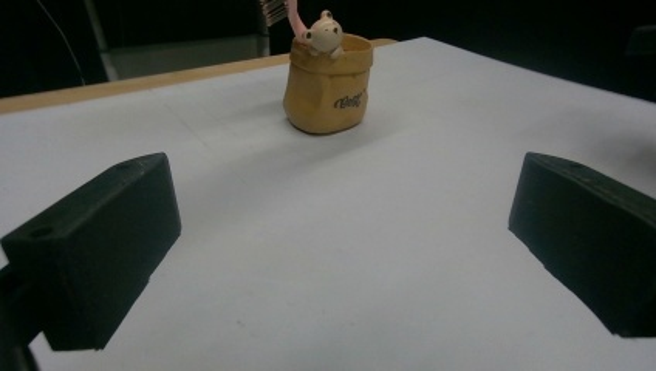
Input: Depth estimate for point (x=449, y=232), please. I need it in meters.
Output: Depth: 0.232 m.
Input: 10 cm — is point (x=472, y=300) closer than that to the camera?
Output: no
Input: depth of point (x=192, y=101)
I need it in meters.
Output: I'd say 0.371 m.
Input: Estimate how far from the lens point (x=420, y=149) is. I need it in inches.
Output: Depth: 12.6 in.
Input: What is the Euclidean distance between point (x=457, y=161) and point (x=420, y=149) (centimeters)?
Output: Close to 3.6 cm.
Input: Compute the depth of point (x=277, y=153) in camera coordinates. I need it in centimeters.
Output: 29.6 cm, roughly.
